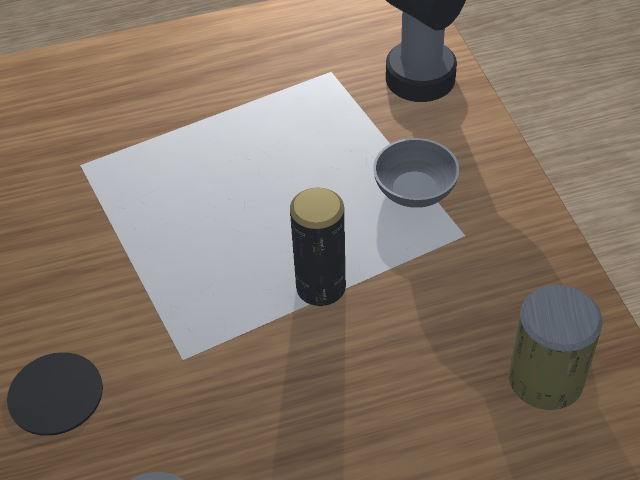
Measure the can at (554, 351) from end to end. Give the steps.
Physical size ≈ 12.4 cm
Opposite edges: (543, 408), (567, 286)
Size in pixels = √((567 − 543)² + (408 − 286)²) = 124 px
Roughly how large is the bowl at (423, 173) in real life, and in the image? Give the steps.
Physical size ≈ 9.5 cm
Opposite edges: (374, 173), (458, 173)
Size in pixels = 458 − 374 = 84 px
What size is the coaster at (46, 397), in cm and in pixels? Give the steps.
Physical size ≈ 9.3 cm
Opposite edges: (11, 415), (98, 372)
Size in pixels = √((98 − 11)² + (415 − 372)²) = 97 px
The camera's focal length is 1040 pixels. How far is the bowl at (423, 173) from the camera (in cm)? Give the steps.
Distance from the camera = focal length × physical size ÷ size in pixels = 1040 × 9.5 ÷ 84 = 117.6 cm
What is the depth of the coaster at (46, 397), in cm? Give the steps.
Distance from the camera = focal length × physical size ÷ size in pixels = 1040 × 9.3 ÷ 97 = 99.7 cm
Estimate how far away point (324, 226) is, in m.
0.995
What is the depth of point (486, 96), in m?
1.297
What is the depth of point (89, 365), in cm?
105.3
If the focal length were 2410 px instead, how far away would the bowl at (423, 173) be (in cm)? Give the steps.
Distance from the camera = focal length × physical size ÷ size in pixels = 2410 × 9.5 ÷ 84 = 272.6 cm
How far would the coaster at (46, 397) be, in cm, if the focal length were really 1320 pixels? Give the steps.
Distance from the camera = focal length × physical size ÷ size in pixels = 1320 × 9.3 ÷ 97 = 126.6 cm
